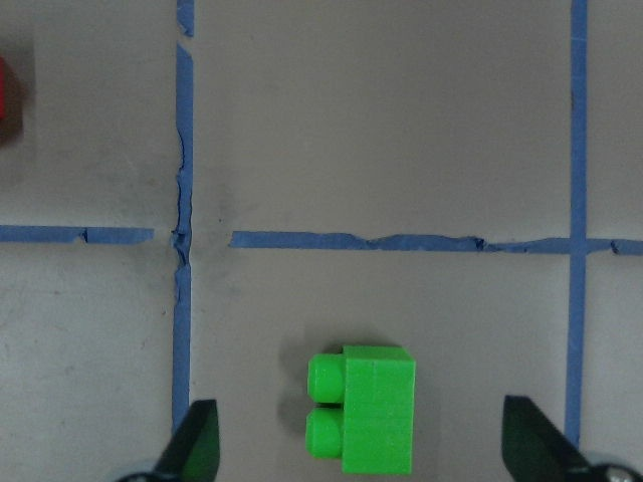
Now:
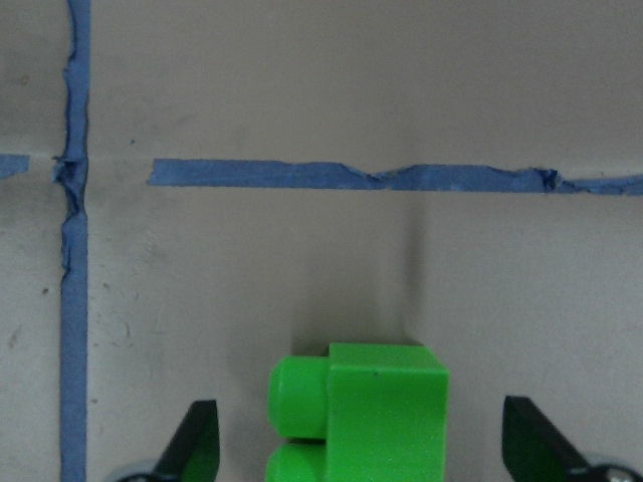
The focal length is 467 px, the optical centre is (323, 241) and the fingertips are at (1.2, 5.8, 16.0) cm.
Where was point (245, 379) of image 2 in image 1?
[290, 368]
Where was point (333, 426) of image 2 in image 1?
[347, 395]
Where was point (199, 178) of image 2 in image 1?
[261, 242]
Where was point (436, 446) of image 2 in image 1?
[408, 406]
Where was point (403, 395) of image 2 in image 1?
[389, 376]
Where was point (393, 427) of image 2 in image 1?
[383, 395]
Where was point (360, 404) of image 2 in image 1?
[363, 382]
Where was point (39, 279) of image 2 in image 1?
[160, 306]
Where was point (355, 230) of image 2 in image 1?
[358, 275]
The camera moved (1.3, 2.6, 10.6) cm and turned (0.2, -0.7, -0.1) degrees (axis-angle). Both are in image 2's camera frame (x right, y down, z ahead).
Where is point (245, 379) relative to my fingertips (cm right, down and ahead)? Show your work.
Same point in image 1: (290, 368)
Lens distortion: small
With the camera's turn undone = (290, 368) rotated by (-0.2, 0.7, 0.1) degrees = (295, 370)
Disparity in x = 295 - 245 = 50 px
Pixels from centre = 295 - 323 = -28 px
Depth = (focal length * move right - pixels from centre * move ahead) / disparity = (467 * 1.3 - (-28) * 10.6) / 50 = (607.1 - (-296.8)) / 50 = 903.9 / 50 = 18.1 cm
Right of the camera = (x - centre x) * depth / focal length = (245 - 323) * 18.1 / 467 = -3.0 cm
Down from the camera = (y - centre y) * depth / focal length = (379 - 241) * 18.1 / 467 = 5.3 cm
From the fingertips = (right, down, depth) - fingertips = (-3.0, 5.3, 18.1) - (1.2, 5.8, 16.0) = (-4.2, -0.5, 2.1) cm
Between the fingers? no
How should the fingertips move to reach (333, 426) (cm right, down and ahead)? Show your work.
Same point in image 1: (347, 395)
Lens distortion: small
With the camera's turn undone = (347, 395) rotated by (-0.2, 0.7, 0.1) degrees = (352, 397)
Disparity in y = 397 - 426 = -29 px
Pixels from centre = 397 - 241 = 156 px
Depth = (focal length * move down - pixels from centre * move ahead) / disparity = (467 * 2.6 - 156 * 10.6) / (-29) = (1214.2 - 1653.6) / (-29) = -439.4 / (-29) = 15.2 cm
Right of the camera = (x - centre x) * depth / focal length = (333 - 323) * 15.2 / 467 = 0.3 cm
Down from the camera = (y - centre y) * depth / focal length = (426 - 241) * 15.2 / 467 = 6.0 cm
From the fingertips = (right, down, depth) - fingertips = (0.3, 6.0, 15.2) - (1.2, 5.8, 16.0) = (-0.9, 0.2, -0.8) cm
Between the fingers? yes
